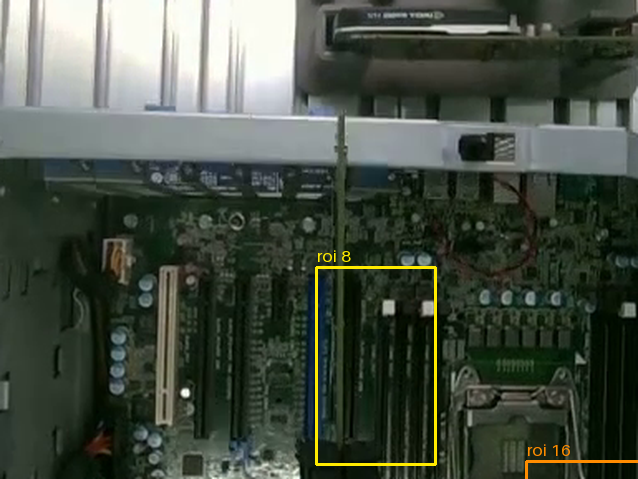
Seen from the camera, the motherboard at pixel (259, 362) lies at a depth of 369 millimetres.
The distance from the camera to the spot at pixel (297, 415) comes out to 370 millimetres.
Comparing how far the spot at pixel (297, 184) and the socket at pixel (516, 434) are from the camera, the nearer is the spot at pixel (297, 184).
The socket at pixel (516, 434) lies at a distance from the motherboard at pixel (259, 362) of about 152 millimetres.
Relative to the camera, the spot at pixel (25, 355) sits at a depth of 266 millimetres.
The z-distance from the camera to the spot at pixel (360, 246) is 372 millimetres.
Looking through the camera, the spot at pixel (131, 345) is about 362 millimetres away.
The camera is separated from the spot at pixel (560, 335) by 376 millimetres.
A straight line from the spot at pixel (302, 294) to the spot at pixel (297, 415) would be 68 millimetres long.
